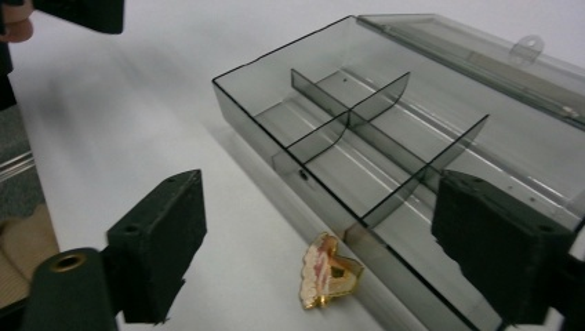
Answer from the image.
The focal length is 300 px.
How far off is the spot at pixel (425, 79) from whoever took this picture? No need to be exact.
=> 20 centimeters
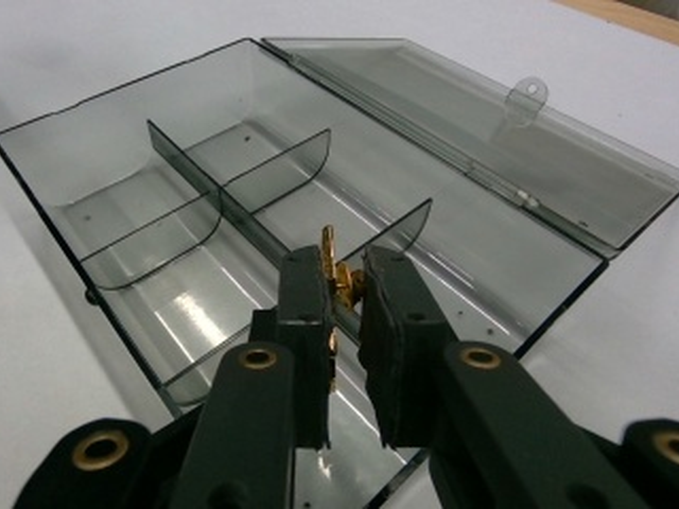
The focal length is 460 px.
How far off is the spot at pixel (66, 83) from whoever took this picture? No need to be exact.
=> 27 centimeters
